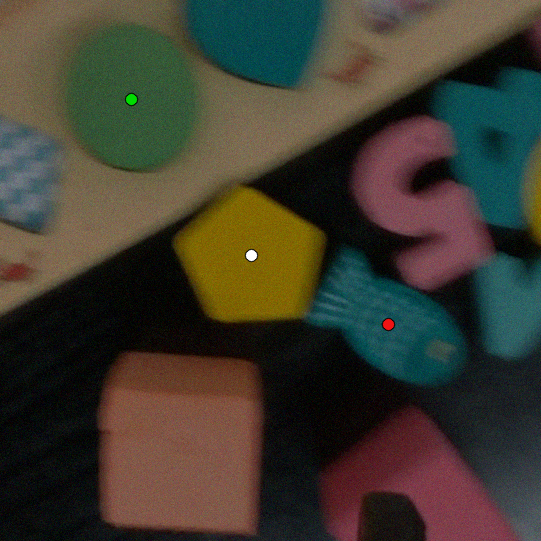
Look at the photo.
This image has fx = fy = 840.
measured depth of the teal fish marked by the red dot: 231 millimetres.
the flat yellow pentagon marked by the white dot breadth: 39 millimetres.
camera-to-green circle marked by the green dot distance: 219 millimetres.
